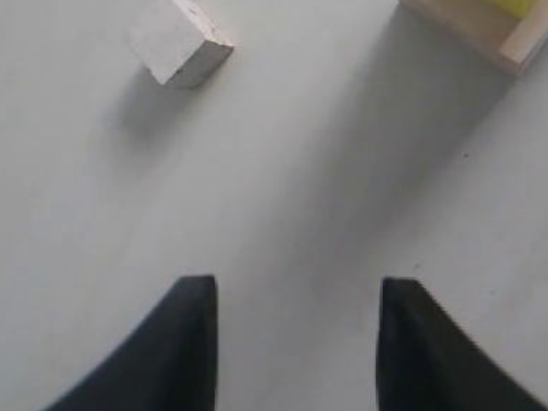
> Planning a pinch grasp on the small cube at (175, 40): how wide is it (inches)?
2.0 in
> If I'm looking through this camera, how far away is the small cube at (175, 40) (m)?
0.394 m
